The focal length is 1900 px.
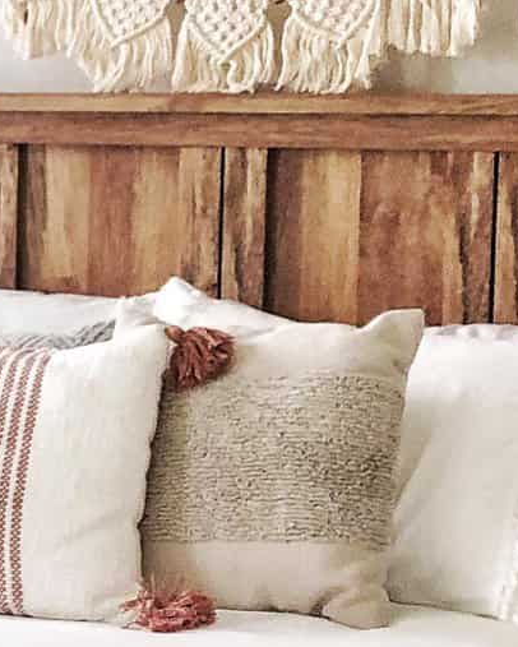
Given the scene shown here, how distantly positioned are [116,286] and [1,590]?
2.60 feet

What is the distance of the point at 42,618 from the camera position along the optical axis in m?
2.30

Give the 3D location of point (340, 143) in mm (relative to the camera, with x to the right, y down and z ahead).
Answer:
(120, -266, 2802)

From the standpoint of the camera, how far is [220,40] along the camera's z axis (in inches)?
113

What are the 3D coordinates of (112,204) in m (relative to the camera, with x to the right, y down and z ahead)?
(-0.23, -0.19, 2.99)

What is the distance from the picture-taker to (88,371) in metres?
2.38

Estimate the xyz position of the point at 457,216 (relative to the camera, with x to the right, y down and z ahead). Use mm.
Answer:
(286, -154, 2738)

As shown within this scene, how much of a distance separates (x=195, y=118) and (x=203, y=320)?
385 millimetres

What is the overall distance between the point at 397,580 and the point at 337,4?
0.90 meters

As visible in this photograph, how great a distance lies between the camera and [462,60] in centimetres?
282

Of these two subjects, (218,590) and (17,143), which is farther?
(17,143)

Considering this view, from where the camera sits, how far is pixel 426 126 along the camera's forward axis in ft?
8.97

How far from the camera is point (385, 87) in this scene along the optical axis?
2866 mm

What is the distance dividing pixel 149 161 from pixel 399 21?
45 cm

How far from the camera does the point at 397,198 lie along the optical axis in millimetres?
2779

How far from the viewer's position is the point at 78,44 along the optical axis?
9.79 feet

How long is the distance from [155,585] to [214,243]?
2.38 feet

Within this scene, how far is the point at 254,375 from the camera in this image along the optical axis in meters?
2.39

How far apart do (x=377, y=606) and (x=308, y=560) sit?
0.10 meters

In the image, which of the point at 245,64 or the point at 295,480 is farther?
the point at 245,64

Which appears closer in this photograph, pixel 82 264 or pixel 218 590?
pixel 218 590
